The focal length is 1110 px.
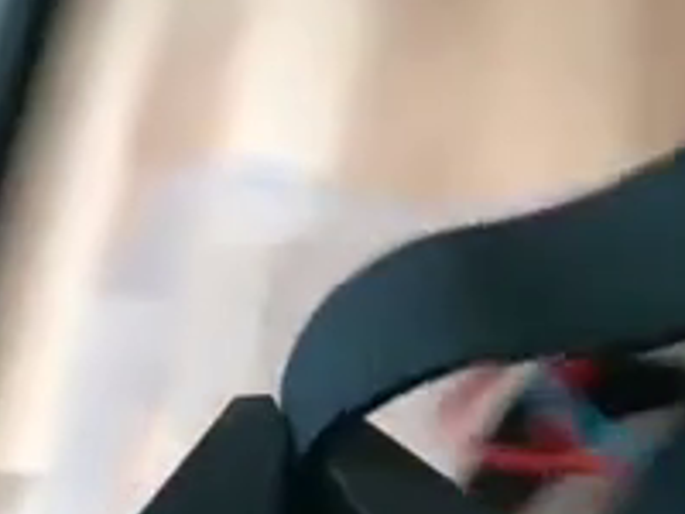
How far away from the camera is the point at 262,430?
97 mm

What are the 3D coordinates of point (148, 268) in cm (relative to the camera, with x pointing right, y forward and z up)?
(-5.7, 32.0, -0.3)

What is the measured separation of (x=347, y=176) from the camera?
289mm

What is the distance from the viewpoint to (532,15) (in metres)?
0.27

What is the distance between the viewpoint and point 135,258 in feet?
1.07

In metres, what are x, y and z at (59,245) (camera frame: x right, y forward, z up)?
(-0.091, 0.349, 0.004)

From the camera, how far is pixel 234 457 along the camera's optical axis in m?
0.09

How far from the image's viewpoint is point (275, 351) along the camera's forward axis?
280 millimetres

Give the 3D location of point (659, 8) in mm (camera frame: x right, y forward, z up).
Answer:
(68, 255, 55)

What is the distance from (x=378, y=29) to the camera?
0.996 ft

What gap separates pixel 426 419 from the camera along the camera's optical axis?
0.25 m

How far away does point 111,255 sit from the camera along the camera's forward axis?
0.33 metres
